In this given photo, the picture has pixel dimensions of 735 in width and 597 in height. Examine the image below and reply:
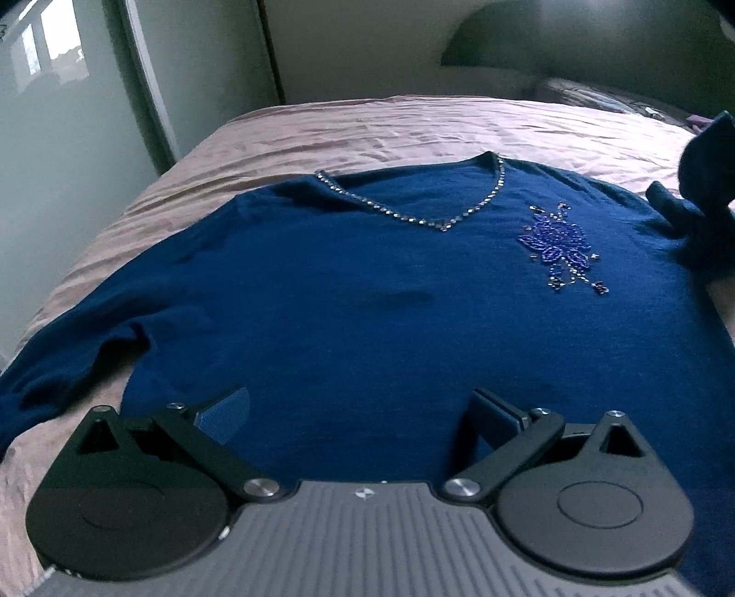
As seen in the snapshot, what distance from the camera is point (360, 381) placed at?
0.17 m

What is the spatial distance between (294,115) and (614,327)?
0.65 m

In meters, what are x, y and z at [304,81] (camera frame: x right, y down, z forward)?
(-0.280, -1.053, 1.327)

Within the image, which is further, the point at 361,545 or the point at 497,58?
the point at 497,58

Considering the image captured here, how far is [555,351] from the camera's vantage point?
0.532 feet

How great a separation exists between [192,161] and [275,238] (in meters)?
0.38

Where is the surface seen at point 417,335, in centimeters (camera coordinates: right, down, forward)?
(2.9, 1.5, 18.3)

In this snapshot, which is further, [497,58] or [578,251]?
[497,58]

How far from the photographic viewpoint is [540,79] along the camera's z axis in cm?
100.8

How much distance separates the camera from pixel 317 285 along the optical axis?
0.22 meters

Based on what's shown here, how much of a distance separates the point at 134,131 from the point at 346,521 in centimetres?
101.1

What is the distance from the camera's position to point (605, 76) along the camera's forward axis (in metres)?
0.96

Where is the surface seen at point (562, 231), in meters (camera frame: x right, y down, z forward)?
(0.156, -0.060, 0.233)

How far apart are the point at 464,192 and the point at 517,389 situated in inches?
8.05

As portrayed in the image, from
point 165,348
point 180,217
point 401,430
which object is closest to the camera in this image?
point 401,430

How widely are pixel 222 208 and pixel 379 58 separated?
133.7cm

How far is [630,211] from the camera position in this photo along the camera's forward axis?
0.806 ft

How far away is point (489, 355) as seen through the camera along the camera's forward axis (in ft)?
0.55

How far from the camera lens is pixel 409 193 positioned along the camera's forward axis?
30.3 centimetres

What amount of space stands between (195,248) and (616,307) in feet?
1.09

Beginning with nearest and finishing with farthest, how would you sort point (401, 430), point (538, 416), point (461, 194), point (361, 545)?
point (361, 545) < point (538, 416) < point (401, 430) < point (461, 194)

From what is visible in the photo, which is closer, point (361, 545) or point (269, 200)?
point (361, 545)

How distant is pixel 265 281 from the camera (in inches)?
9.01
